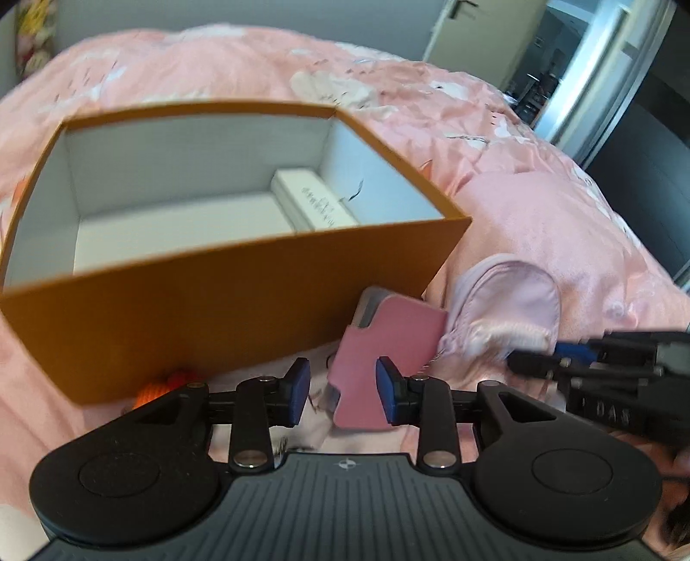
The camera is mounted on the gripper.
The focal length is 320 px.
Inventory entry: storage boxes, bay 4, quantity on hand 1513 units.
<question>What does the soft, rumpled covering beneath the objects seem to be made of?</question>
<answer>Fabric</answer>
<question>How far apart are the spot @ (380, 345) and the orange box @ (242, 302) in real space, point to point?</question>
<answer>That's roughly 87 millimetres.</answer>
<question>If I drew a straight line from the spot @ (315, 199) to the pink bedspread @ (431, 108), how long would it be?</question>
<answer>approx 542 millimetres</answer>
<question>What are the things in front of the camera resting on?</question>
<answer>A bed with patterned bedding</answer>
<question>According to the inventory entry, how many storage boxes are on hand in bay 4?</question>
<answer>There are 1513 units on hand in bay 4.</answer>
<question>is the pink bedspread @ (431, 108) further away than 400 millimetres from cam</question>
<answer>yes</answer>
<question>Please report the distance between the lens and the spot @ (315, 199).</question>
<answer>Roughly 326 millimetres.</answer>
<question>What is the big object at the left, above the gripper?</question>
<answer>It is an open box with a pale inside and orange-brown outer sides.</answer>
